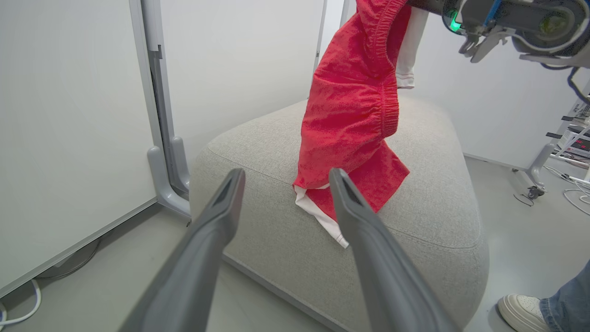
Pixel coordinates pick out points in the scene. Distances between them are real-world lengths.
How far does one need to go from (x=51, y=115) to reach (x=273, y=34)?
0.800 m

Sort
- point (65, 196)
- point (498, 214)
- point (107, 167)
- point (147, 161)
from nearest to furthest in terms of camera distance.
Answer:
point (65, 196) → point (107, 167) → point (147, 161) → point (498, 214)

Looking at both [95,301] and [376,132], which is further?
[95,301]

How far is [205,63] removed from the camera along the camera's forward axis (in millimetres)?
698

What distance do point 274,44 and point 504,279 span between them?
1158 mm

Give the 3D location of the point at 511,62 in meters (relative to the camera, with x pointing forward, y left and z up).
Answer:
(0.993, -1.008, 0.446)

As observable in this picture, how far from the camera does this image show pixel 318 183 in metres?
0.297

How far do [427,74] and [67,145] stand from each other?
1409 millimetres

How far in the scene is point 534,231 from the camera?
81.6cm

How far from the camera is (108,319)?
0.447 meters

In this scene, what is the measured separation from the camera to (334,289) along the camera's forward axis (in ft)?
1.165

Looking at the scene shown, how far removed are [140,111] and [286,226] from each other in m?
0.480

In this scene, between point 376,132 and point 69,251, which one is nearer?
point 376,132

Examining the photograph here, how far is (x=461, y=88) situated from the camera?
1115mm

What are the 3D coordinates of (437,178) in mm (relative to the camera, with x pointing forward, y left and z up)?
(389, -251, -35)

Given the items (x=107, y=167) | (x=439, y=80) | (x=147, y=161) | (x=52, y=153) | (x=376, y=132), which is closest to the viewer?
(x=376, y=132)

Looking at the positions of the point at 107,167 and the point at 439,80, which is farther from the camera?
the point at 439,80

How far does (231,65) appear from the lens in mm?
801

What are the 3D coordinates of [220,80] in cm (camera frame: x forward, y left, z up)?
(77.6, 25.2, 26.9)

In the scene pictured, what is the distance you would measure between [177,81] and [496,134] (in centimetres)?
148.1

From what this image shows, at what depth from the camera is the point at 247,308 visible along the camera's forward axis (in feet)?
1.656

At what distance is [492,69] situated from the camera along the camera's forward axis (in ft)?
3.386

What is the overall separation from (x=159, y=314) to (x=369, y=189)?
10.99 inches
